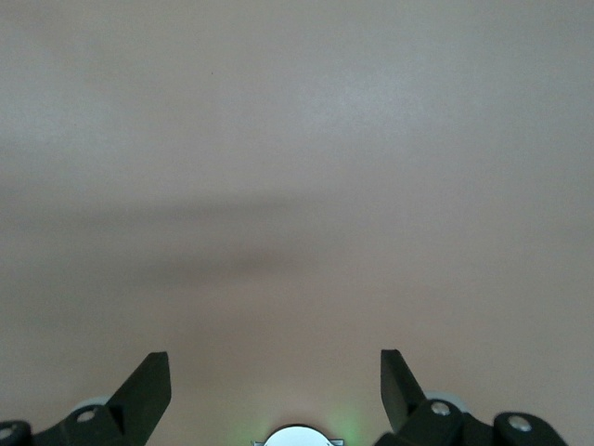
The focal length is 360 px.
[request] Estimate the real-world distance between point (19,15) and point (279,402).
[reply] 81 centimetres
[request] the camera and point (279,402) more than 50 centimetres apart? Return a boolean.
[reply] True
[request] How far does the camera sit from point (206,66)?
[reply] 57 centimetres
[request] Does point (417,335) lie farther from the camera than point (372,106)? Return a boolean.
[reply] True
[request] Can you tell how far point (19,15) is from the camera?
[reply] 56 centimetres
